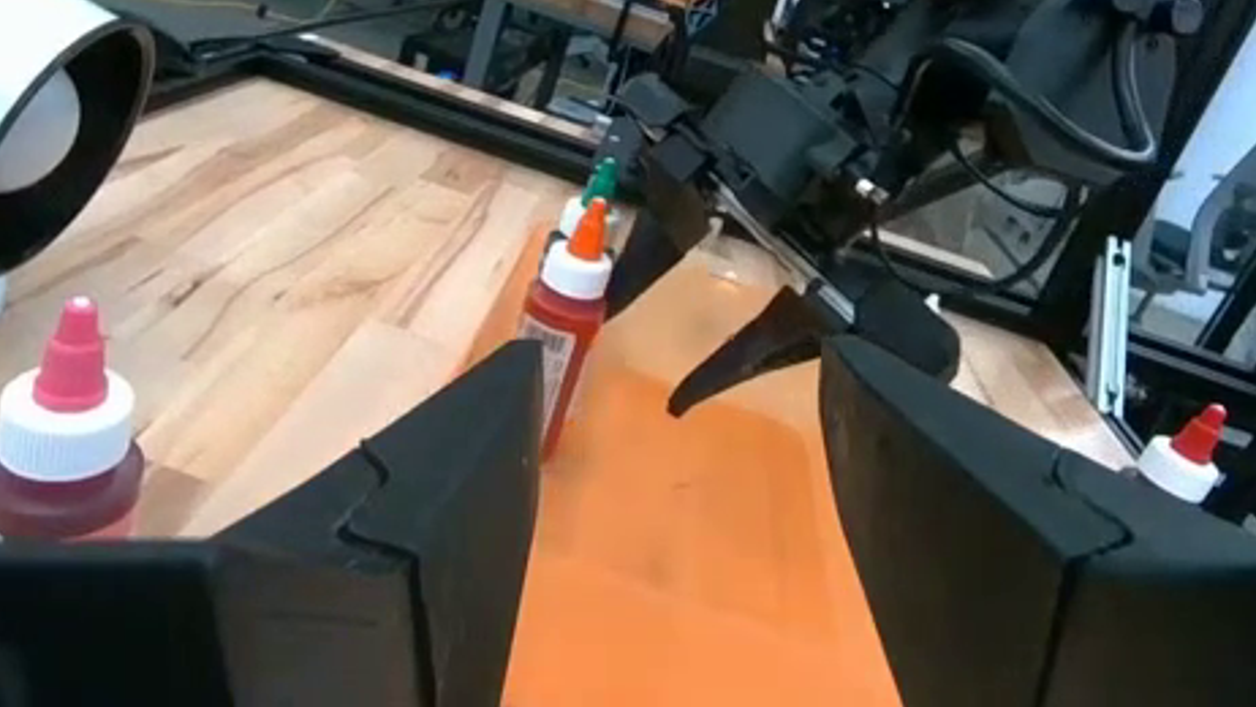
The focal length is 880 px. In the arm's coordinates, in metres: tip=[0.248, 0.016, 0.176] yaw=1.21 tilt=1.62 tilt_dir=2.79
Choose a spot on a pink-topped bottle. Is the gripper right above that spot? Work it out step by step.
Pink-topped bottle: pixel (61, 452)
Where the gripper would land: below the image
Offset right in the image ≈ -0.110 m
Offset up in the image ≈ 0.073 m
Image right, in the arm's axes = (cos(yaw), sin(yaw)) = (cos(1.21), sin(1.21)) = (0.353, 0.936)
Image up, in the arm's axes = (-sin(yaw), cos(yaw)) = (-0.936, 0.353)
Move = offset right · image right + offset up · image up = -0.110 · (0.353, 0.936) + 0.073 · (-0.936, 0.353) = (-0.107, -0.077) m
Goal = tip + move = (0.248, 0.016) + (-0.107, -0.077) = (0.141, -0.061) m
Distance to move = √((-0.107)² + (-0.077)²) = 0.132 m
Lined up (within 0.02 m)? 0.132 ≥ 0.02, so no
